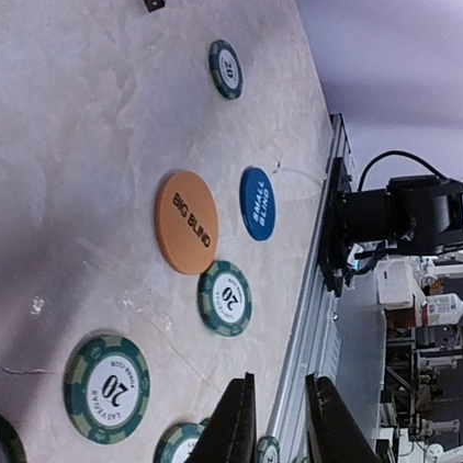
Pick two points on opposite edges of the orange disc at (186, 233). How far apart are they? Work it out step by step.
Physical size: about 4.7 cm
Edge pixels: (186, 171), (186, 273)
Apparent size = 273 - 171 = 102 px
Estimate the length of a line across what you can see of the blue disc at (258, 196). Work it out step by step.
Physical size: about 4.8 cm
Edge pixels: (258, 168), (258, 240)
Apparent size = 240 - 168 = 72 px
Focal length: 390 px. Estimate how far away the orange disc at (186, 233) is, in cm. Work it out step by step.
Distance from the camera = focal length * physical size / apparent size = 390 * 4.7 / 102 = 18.0 cm
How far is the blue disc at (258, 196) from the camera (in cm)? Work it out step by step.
Distance from the camera = focal length * physical size / apparent size = 390 * 4.8 / 72 = 26.0 cm
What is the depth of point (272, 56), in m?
0.334
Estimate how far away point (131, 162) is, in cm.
14.6
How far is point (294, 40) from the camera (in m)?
0.416
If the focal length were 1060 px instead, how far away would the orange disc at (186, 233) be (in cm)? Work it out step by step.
Distance from the camera = focal length * physical size / apparent size = 1060 * 4.7 / 102 = 48.8 cm
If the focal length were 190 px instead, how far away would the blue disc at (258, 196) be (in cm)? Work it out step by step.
Distance from the camera = focal length * physical size / apparent size = 190 * 4.8 / 72 = 12.7 cm
